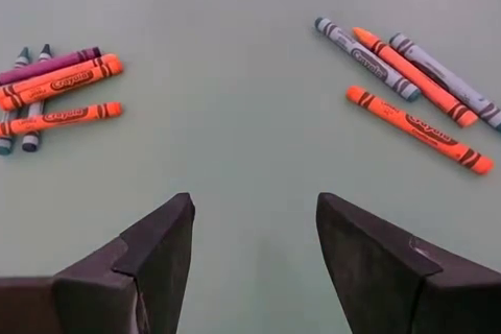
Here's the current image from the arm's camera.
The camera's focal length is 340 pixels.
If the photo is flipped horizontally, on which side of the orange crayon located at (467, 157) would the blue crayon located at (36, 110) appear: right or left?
right
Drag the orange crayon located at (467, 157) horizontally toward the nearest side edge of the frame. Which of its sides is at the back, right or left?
left
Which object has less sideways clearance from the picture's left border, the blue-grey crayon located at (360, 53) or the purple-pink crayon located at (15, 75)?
the purple-pink crayon
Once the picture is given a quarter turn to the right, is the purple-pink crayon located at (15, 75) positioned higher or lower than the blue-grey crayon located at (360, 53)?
higher
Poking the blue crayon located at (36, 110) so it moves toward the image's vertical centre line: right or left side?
left
